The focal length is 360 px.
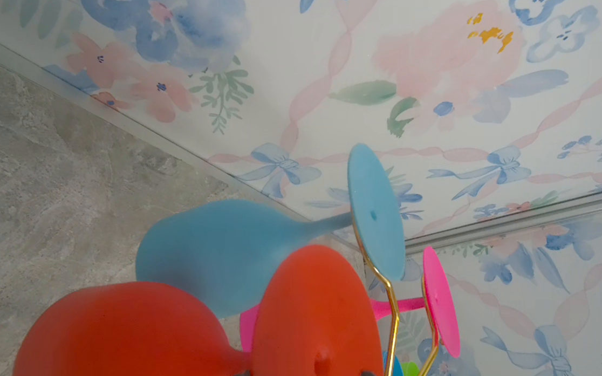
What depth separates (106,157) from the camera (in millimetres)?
414

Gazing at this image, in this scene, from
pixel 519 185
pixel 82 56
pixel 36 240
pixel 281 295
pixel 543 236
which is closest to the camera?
pixel 281 295

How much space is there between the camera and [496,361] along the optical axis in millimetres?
800

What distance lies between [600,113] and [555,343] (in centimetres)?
46.2

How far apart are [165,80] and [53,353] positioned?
13.19 inches

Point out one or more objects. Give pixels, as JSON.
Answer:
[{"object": "red wine glass", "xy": [124, 367]}]

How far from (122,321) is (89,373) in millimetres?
20

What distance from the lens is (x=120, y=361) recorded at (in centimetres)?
14.6

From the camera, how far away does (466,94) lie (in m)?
0.493

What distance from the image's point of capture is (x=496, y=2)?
1.226 ft

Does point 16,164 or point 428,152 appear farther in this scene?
point 428,152

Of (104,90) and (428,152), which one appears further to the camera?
(428,152)

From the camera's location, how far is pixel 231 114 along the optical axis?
19.28 inches

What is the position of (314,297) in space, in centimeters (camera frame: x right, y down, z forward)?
(0.4, 3.3, 11.7)

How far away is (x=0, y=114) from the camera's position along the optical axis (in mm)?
335

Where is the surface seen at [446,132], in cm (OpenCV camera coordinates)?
(22.9, -8.1, 56.7)

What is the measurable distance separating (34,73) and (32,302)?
214mm

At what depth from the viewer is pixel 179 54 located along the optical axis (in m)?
0.399
